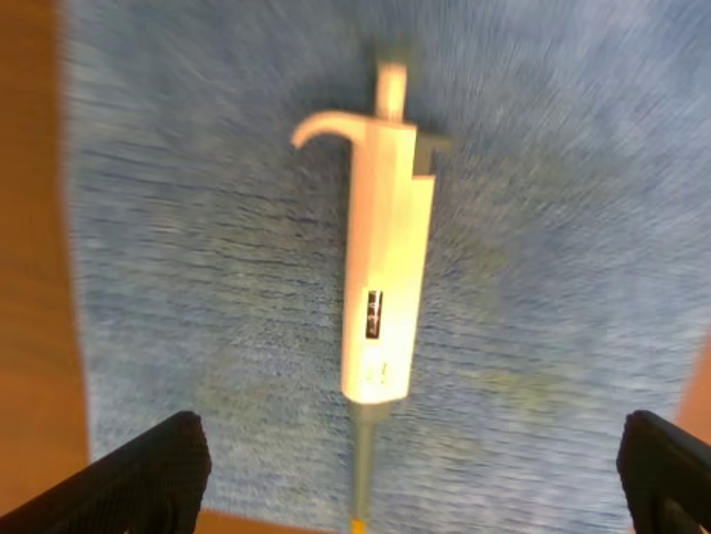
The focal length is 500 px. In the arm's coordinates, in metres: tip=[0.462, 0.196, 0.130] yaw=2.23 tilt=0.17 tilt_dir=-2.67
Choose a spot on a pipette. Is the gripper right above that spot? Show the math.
Pipette: pixel (386, 267)
Where the gripper would land: (411, 263)
Offset right in the image: about -0.010 m
Offset up in the image: about -0.001 m
Image right, in the arm's axes = (cos(yaw), sin(yaw)) = (cos(2.23), sin(2.23)) = (-0.612, 0.790)
Image up, in the arm's axes = (-sin(yaw), cos(yaw)) = (-0.790, -0.612)
Move = offset right * image right + offset up * image up = -0.010 * (-0.612, 0.790) + (-0.001) * (-0.790, -0.612) = (0.007, -0.007) m
Target = tip + move = (0.462, 0.196) + (0.007, -0.007) = (0.469, 0.189) m
Distance to move = sqrt(0.007^2 + (-0.007)^2) = 0.010 m
Lined up (within 0.02 m)? 0.010 < 0.02, so yes
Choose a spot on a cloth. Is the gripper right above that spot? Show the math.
Cloth: pixel (612, 213)
Where the gripper would land: (411, 263)
Offset right in the image: about 0.088 m
Offset up in the image: about 0.018 m
Image right, in the arm's axes = (cos(yaw), sin(yaw)) = (cos(2.23), sin(2.23)) = (-0.612, 0.790)
Image up, in the arm's axes = (-sin(yaw), cos(yaw)) = (-0.790, -0.612)
Move = offset right * image right + offset up * image up = 0.088 * (-0.612, 0.790) + 0.018 * (-0.790, -0.612) = (-0.068, 0.059) m
Target = tip + move = (0.462, 0.196) + (-0.068, 0.059) = (0.394, 0.255) m
Distance to move = sqrt((-0.068)^2 + 0.059^2) = 0.090 m
Lined up (within 0.02 m)? 0.090 >= 0.02, so no
